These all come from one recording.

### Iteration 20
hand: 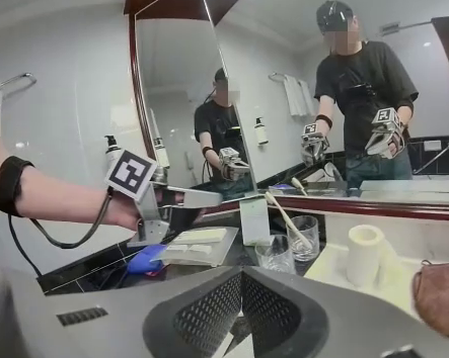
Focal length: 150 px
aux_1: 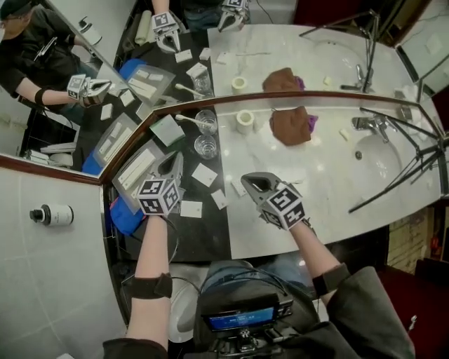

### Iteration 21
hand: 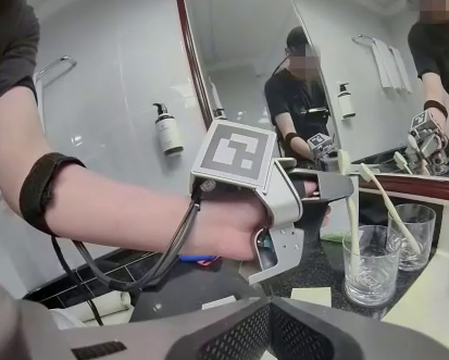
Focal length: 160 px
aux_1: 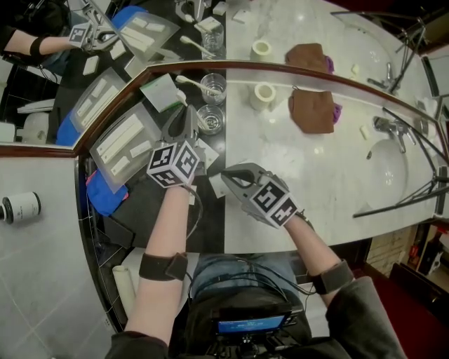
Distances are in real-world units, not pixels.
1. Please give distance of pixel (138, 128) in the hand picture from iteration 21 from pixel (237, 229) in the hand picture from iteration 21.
That's roughly 1.8 ft.
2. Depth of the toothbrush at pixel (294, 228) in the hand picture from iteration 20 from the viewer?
1.1 ft.
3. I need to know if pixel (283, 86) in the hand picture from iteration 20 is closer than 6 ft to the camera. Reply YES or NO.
YES.
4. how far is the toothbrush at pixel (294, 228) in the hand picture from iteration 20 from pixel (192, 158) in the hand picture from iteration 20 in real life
I'd say 5.5 ft.
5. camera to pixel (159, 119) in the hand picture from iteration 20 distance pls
5.6 ft or so.
